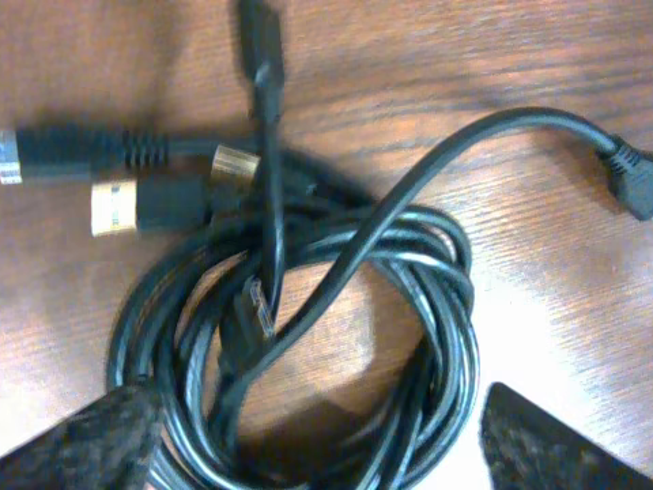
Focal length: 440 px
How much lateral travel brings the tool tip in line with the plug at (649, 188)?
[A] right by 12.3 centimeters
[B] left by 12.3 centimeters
[A] right by 12.3 centimeters
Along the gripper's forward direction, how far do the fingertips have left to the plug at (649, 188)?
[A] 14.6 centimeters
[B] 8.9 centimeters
[B] 8.9 centimeters
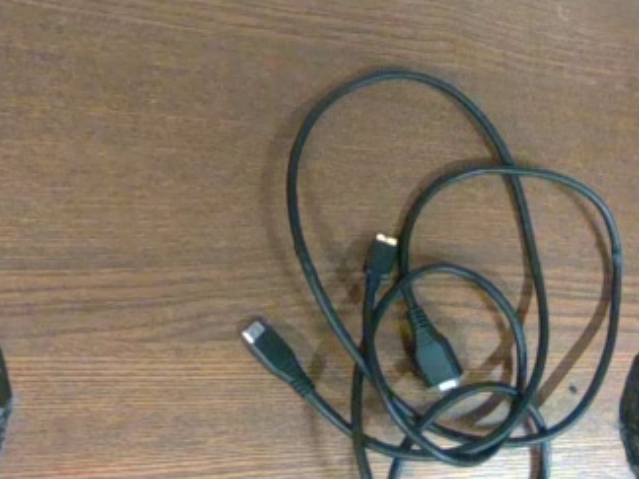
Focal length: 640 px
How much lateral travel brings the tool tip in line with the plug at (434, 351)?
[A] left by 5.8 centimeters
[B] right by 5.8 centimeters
[B] right by 5.8 centimeters
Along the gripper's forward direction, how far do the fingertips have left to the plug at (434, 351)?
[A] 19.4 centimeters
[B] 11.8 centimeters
[A] 19.4 centimeters
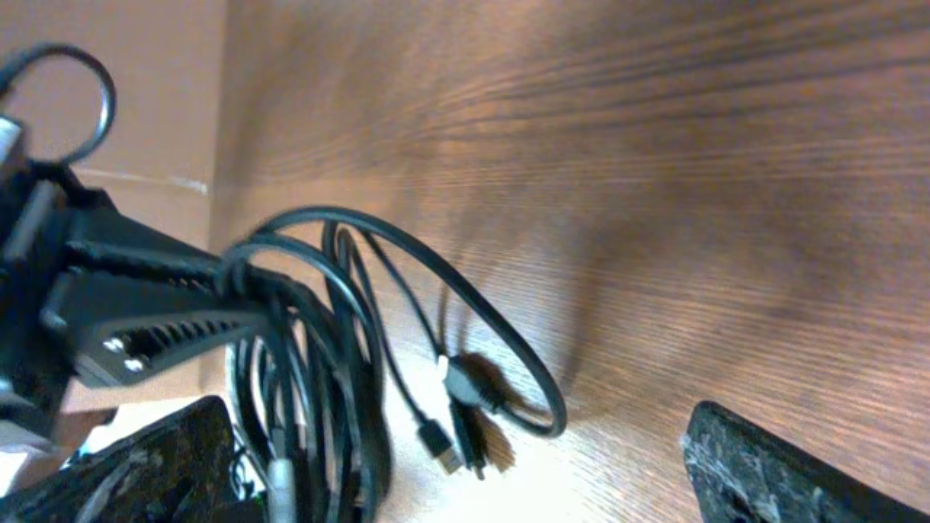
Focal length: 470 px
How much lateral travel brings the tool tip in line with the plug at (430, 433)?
left by 2.0 centimeters
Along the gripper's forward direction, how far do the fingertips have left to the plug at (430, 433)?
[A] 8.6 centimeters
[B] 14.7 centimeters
[B] 14.7 centimeters
